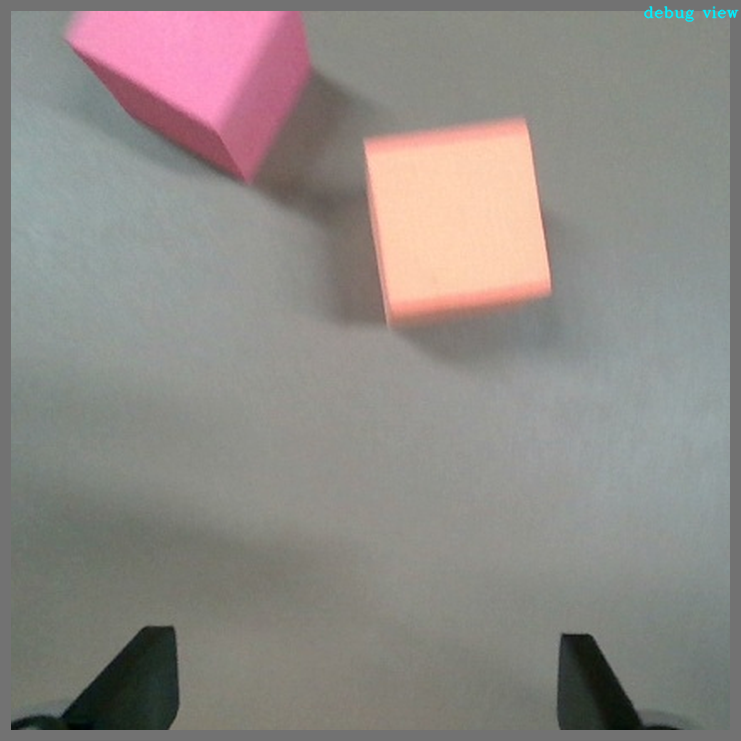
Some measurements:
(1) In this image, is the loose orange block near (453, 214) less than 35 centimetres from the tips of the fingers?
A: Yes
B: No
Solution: A
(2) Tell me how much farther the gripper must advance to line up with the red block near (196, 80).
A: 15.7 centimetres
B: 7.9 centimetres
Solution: B
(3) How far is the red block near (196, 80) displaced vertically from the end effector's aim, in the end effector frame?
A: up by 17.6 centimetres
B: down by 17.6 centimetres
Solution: A
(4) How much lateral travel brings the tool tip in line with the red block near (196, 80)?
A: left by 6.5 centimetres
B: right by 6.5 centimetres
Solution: A
